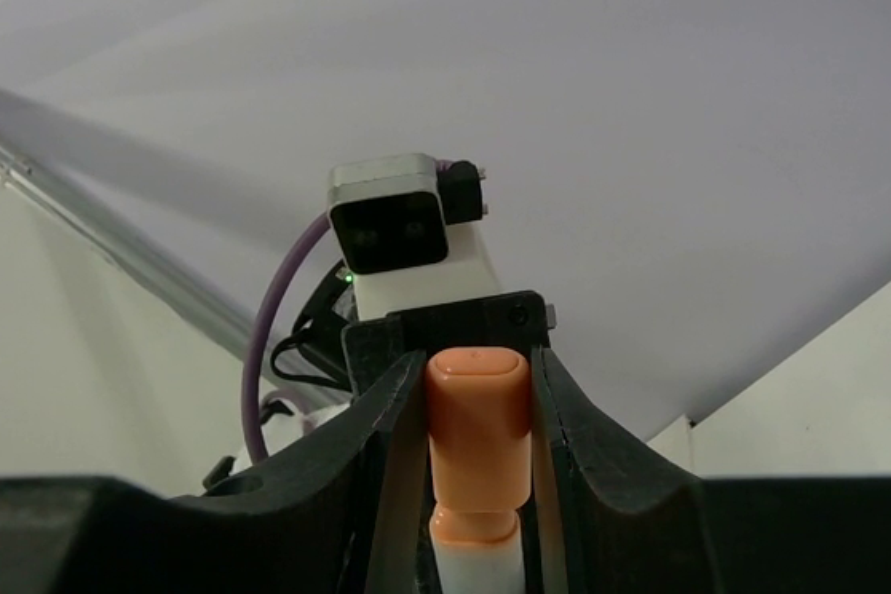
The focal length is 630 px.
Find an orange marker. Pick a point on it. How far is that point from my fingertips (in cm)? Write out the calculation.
Where the fingertips would meet: pixel (480, 364), depth ~ 14.9 cm
Orange marker: pixel (476, 385), depth ~ 12.8 cm
Forward = object depth - fingertip depth = 12.8 - 14.9 = -2.1 cm
Right of the fingertips ~ 0.0 cm
Down from the fingertips ~ 0.2 cm
Distance = sqrt(forward**2 + right**2 + down**2) = sqrt((-2.1)**2 + 0.0**2 + 0.2**2) = 2.1 cm
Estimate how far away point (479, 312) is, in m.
0.23
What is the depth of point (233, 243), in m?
0.76
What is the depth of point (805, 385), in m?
0.58
